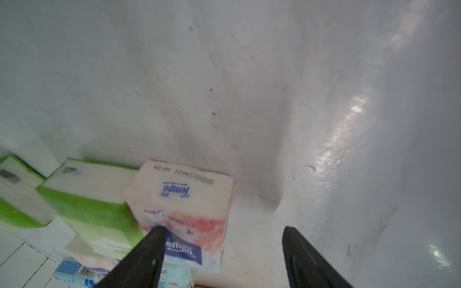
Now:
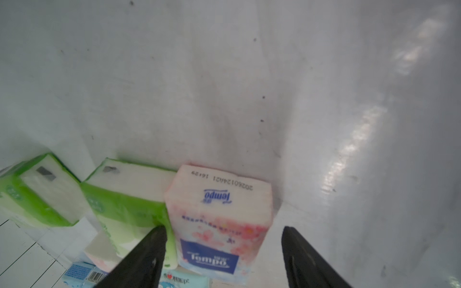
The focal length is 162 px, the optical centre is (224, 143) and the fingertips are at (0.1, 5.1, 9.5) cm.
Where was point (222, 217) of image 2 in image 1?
[177, 211]
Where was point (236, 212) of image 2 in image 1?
[194, 206]
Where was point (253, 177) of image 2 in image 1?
[216, 171]
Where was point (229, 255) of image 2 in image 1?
[193, 245]
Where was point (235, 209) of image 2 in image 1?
[193, 203]
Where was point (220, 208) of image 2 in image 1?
[177, 202]
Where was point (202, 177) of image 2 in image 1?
[163, 171]
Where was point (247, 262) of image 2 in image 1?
[211, 252]
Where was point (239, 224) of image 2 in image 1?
[193, 218]
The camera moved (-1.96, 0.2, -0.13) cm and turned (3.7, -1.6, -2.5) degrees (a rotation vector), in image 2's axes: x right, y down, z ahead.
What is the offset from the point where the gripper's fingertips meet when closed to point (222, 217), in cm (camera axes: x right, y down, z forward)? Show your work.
Match in image 1: (177, 211)
Lens distortion: small
With the camera's turn undone = (177, 211) rotated by (-3.7, 1.6, 2.5) degrees = (177, 221)
Disparity in x = 177 - 222 = -45 px
Pixels from centre = 177 - 224 = -47 px
Depth = (focal length * move right - pixels from centre * move ahead) / disparity = (162 * (-1.96) - (-47) * (-0.13)) / (-45) = (-317.52 - 6.11) / (-45) = -323.63 / (-45) = 7.2 cm
Right of the camera: about -0.1 cm
Down from the camera: about 3.1 cm
Offset = (right, down, depth) - fingertips = (-0.1, 3.1, 7.2) - (0.1, 5.1, 9.5) = (-0.2, -2.0, -2.3) cm
Between the fingers? no
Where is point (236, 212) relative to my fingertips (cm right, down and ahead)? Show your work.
Match in image 1: (194, 206)
Lens distortion: small
With the camera's turn undone = (194, 206) rotated by (-3.7, 1.6, 2.5) degrees = (195, 217)
Disparity in x = 195 - 236 = -41 px
Pixels from centre = 195 - 224 = -29 px
Depth = (focal length * move right - pixels from centre * move ahead) / disparity = (162 * (-1.96) - (-29) * (-0.13)) / (-41) = (-317.52 - 3.77) / (-41) = -321.29 / (-41) = 7.8 cm
Right of the camera: about 0.6 cm
Down from the camera: about 3.1 cm
Offset = (right, down, depth) - fingertips = (0.6, 3.1, 7.8) - (0.1, 5.1, 9.5) = (0.5, -2.0, -1.7) cm
Between the fingers? no
